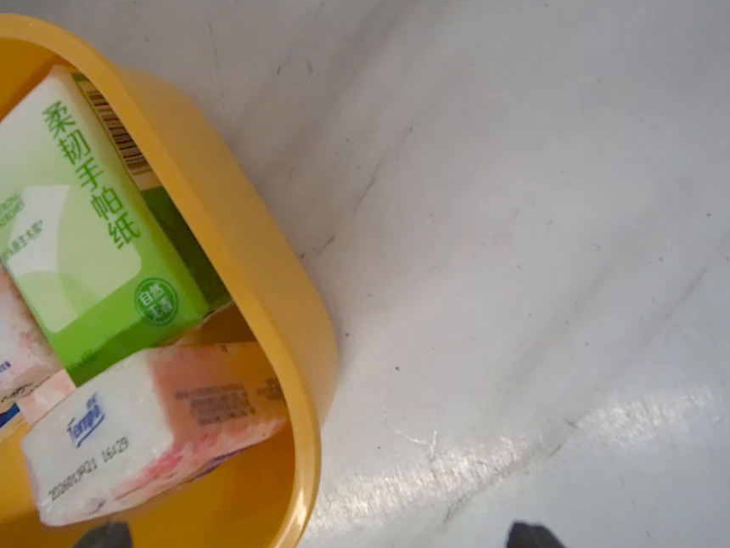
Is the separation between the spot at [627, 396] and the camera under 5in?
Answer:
no
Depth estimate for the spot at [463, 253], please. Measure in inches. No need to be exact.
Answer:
7in
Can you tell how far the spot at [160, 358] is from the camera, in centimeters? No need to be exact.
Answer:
14cm
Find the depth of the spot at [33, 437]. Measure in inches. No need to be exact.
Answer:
6in
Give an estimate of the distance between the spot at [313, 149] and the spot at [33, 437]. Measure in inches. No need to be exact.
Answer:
5in
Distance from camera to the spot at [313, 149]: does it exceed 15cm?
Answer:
yes
